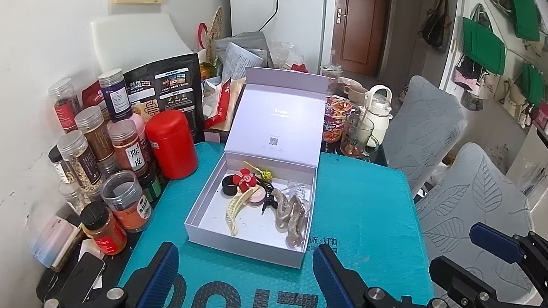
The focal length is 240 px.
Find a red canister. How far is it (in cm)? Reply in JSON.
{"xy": [168, 134], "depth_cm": 49.1}
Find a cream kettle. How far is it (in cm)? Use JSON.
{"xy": [378, 106], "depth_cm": 57.8}
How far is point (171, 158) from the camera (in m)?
0.534
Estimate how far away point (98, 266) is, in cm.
40.2
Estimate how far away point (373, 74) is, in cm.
330.8
